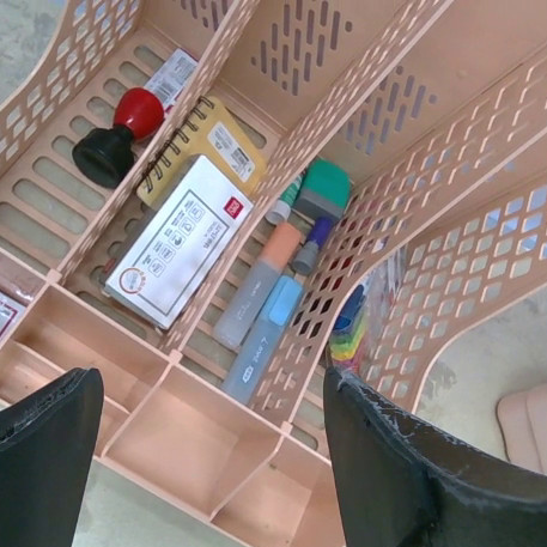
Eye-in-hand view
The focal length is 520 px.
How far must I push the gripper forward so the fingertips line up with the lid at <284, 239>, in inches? 9.2
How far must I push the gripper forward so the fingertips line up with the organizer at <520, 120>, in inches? 7.0
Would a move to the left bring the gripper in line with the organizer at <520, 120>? No.
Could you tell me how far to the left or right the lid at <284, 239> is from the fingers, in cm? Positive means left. -4.6
